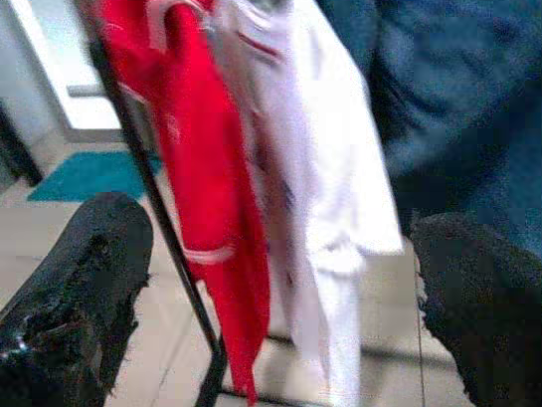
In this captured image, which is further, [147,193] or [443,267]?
[147,193]

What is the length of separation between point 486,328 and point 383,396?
0.792 metres

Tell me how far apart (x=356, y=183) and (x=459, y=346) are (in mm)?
234

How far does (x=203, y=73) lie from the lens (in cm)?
31.6

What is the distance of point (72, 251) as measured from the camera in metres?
0.070

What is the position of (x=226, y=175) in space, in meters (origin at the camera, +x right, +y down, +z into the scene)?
(-0.040, -0.025, 0.356)

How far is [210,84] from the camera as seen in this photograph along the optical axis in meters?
0.320

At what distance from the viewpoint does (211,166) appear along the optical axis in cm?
34.7

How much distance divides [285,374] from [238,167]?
60.3 cm

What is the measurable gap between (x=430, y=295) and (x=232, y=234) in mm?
300

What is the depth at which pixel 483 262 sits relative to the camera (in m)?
0.077

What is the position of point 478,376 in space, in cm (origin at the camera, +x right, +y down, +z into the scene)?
(3.9, 3.3, 7.9)

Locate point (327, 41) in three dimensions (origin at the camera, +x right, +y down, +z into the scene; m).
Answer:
(0.042, -0.120, 0.293)

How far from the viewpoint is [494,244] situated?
0.253 feet

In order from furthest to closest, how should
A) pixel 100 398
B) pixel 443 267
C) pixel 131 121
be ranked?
pixel 131 121 → pixel 443 267 → pixel 100 398

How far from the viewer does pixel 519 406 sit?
6.7 cm

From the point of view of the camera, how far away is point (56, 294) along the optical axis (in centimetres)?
6.3

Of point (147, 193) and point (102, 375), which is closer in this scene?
point (102, 375)

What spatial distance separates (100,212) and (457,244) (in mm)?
74

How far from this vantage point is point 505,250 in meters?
0.076

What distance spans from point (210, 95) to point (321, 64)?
0.092 metres

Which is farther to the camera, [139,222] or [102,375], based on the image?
[139,222]

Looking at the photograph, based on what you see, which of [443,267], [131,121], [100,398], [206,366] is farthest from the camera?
[206,366]
